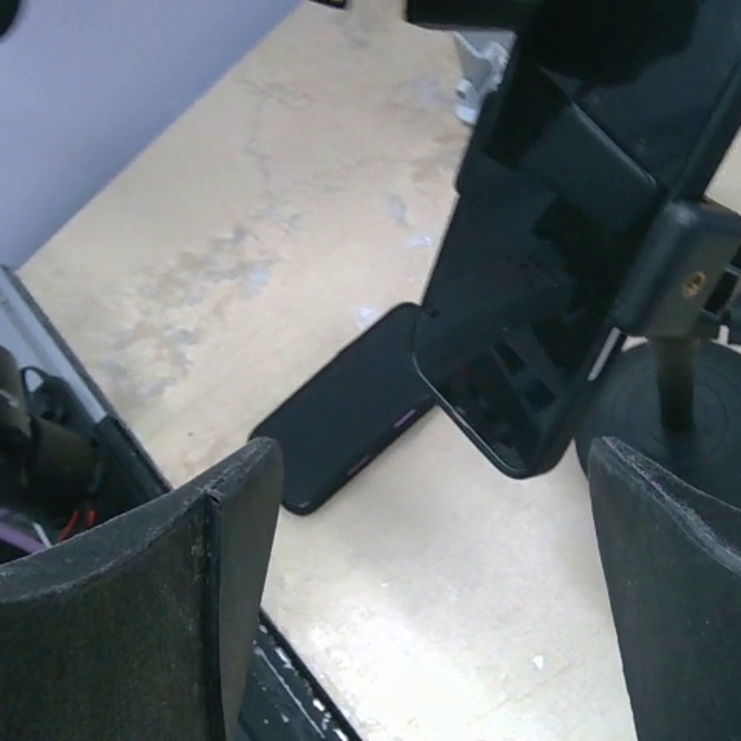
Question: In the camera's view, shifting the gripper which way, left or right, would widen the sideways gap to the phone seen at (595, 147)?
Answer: left

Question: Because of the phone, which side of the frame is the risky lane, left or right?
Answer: right

